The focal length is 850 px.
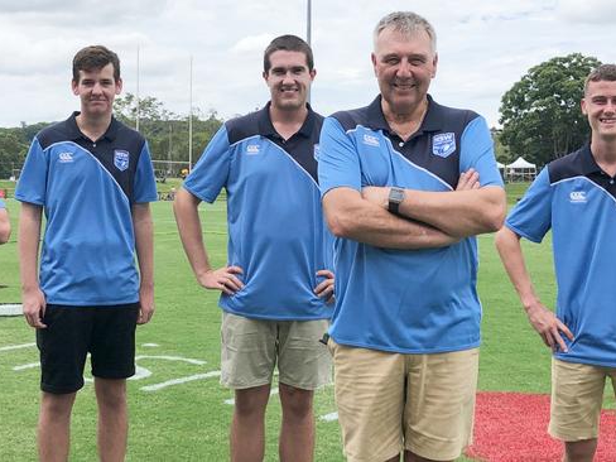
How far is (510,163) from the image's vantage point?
75.7 m

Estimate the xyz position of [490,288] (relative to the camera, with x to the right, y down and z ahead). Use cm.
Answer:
(275, 87, 1291)

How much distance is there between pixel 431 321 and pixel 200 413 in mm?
3183

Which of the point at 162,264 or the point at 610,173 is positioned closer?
the point at 610,173

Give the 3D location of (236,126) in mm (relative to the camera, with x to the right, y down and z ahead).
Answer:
(-371, -541, 4417)

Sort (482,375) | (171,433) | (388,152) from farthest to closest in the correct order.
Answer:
(482,375)
(171,433)
(388,152)

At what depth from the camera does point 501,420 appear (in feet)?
19.6

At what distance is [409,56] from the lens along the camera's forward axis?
337 cm

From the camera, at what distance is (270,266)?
4.23 meters

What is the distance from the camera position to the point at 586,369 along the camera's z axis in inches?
158

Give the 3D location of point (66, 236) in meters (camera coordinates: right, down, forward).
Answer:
(-1.24, 0.03, 4.35)

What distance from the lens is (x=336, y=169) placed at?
3462 millimetres

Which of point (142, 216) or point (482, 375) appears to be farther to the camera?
point (482, 375)

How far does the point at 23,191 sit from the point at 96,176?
1.29 feet

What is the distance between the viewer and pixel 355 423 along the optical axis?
11.2 ft

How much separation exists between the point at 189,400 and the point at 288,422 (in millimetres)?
2207

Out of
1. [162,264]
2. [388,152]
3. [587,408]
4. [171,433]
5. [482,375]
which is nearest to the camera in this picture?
[388,152]

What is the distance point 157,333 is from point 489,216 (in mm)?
6377

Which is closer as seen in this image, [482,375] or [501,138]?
[482,375]

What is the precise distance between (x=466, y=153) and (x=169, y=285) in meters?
9.97

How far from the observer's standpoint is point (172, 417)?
19.7 ft

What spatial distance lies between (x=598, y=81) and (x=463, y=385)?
65.4 inches

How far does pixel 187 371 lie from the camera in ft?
24.3
